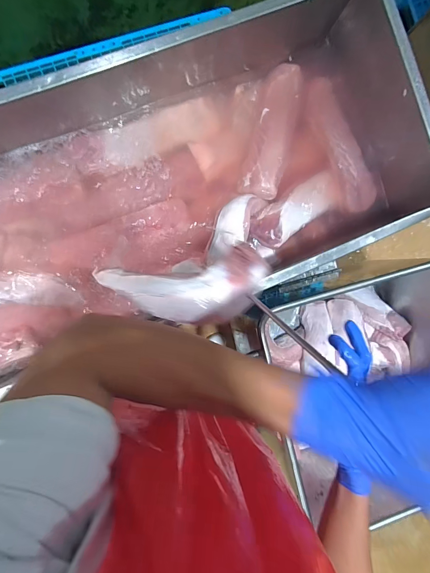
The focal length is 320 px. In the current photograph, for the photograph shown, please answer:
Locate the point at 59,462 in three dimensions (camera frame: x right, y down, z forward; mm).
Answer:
(-97, 110, 203)

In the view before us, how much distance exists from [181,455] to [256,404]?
0.077 meters

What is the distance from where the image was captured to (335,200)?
105.6cm

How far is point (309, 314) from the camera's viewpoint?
1.300 metres

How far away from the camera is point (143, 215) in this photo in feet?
3.296

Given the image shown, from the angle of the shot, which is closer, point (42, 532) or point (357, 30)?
point (42, 532)

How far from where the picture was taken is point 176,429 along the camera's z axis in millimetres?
290

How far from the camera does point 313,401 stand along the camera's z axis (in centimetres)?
22.9

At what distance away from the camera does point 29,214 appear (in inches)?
38.37

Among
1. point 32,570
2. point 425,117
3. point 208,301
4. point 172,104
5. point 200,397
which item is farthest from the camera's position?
point 172,104

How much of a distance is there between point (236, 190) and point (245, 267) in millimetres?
517

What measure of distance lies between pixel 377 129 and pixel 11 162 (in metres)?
1.113

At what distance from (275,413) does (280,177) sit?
93.4cm

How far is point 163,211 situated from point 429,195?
30.27 inches

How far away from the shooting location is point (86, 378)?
0.849 ft

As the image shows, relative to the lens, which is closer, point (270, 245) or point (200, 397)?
point (200, 397)

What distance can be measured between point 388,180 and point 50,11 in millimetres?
1283

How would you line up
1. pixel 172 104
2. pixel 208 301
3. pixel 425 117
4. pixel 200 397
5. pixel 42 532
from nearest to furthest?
pixel 42 532
pixel 200 397
pixel 208 301
pixel 425 117
pixel 172 104

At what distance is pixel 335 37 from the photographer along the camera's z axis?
38.98 inches

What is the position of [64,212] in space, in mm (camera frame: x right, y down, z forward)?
(-469, -230, 1012)

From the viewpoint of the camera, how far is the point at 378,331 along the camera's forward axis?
1.269m

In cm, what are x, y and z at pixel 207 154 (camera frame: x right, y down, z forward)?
(-2.4, -43.0, 105.5)

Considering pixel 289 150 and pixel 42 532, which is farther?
pixel 289 150
